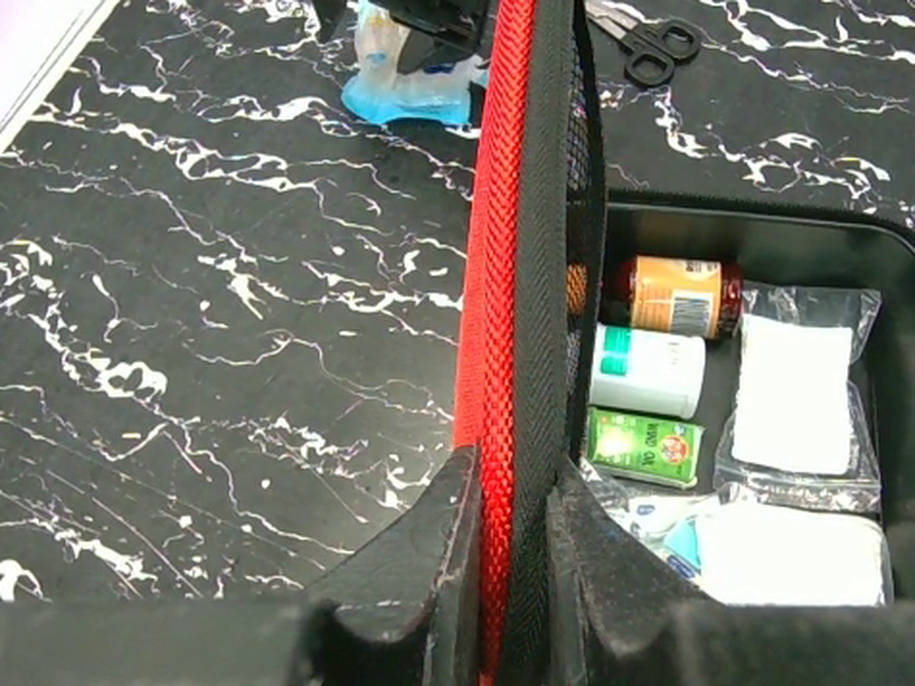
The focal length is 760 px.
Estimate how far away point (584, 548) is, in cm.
9.5
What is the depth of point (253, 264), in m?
0.486
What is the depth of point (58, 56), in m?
0.550
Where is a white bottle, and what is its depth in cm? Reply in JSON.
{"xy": [644, 370], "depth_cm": 40.2}
